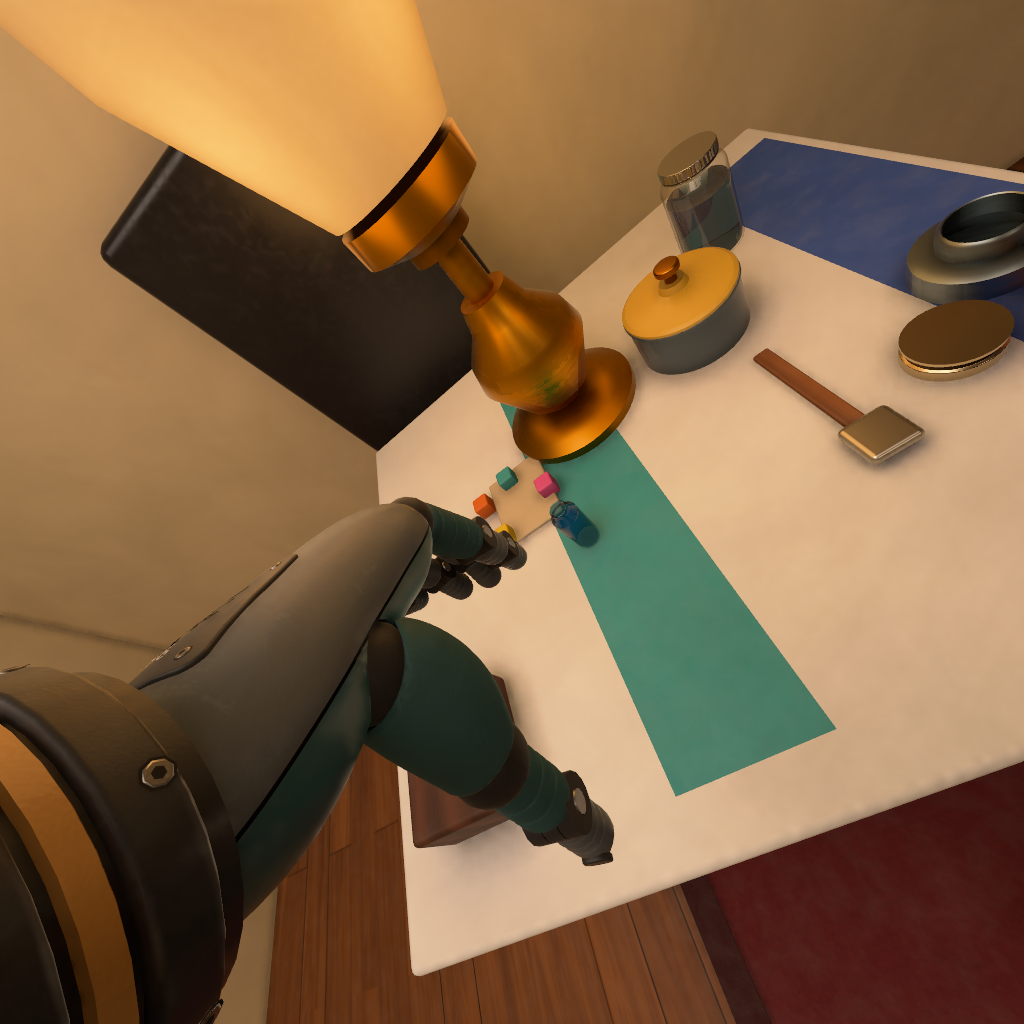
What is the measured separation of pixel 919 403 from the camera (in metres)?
0.46

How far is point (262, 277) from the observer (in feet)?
2.98

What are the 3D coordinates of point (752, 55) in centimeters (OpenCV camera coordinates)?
(56.6, -107.5, 102.5)

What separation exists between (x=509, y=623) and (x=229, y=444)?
1.20 m

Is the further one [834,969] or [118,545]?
[118,545]

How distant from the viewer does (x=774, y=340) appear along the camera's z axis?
1.968 feet

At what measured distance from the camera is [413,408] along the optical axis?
3.965 feet

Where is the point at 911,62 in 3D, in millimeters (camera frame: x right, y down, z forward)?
(1024, -1153, 1116)

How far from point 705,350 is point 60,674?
70.9 centimetres

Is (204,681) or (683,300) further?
(683,300)

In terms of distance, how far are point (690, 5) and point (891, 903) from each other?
1.89 metres

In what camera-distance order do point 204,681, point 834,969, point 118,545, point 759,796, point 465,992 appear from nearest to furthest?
point 204,681 → point 759,796 → point 834,969 → point 465,992 → point 118,545

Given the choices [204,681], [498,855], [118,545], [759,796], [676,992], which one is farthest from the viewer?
[118,545]

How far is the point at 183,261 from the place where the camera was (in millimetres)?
857

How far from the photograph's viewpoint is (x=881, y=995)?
80.1cm

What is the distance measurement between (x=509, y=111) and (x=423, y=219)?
31.62 inches

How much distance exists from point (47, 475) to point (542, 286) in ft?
5.14

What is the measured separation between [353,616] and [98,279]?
4.647 feet

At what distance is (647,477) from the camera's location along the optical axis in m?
0.62

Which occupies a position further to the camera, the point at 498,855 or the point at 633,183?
the point at 633,183

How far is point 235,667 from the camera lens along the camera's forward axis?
7.2cm

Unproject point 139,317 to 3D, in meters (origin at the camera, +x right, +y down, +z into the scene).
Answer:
(-0.922, -0.481, 1.077)

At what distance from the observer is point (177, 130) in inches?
14.48
